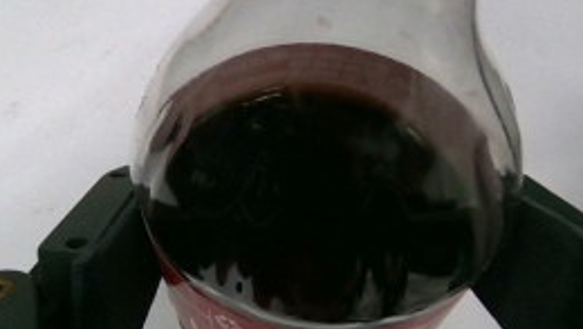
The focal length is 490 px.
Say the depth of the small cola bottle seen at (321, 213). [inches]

approx. 2.7 inches

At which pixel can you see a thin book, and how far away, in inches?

no thin book in this image

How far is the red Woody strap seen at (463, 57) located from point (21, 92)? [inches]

not in the image

